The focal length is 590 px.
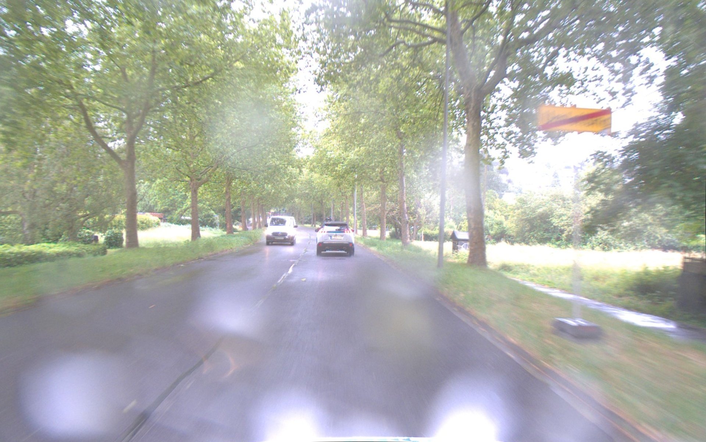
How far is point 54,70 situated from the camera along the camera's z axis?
19805 millimetres

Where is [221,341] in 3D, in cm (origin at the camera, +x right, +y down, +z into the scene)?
(-177, 152, 763)

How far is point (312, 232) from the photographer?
87.8 feet

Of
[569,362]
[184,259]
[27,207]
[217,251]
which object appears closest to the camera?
[569,362]

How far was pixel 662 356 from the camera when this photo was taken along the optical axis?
6.43 m

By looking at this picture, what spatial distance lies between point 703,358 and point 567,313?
338 centimetres

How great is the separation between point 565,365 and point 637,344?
115 cm

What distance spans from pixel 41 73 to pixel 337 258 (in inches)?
527

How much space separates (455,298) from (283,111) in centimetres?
3236

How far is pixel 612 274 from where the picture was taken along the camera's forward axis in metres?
28.7

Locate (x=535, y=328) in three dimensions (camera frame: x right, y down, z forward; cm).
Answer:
(242, 145, 815)

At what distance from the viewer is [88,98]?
80.4 feet

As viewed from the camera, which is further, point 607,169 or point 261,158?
point 261,158

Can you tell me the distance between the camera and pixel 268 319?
9.28 m

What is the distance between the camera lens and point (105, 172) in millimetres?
34431

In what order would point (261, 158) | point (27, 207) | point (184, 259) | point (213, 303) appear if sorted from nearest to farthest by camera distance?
point (213, 303) < point (184, 259) < point (27, 207) < point (261, 158)

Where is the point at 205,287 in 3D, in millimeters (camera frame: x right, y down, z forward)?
(-3517, 1538, 13627)

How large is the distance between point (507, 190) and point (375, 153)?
33171 mm

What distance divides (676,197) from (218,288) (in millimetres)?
11179

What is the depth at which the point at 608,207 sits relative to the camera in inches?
736

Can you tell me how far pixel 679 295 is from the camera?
20.0 m

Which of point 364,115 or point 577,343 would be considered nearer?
point 577,343
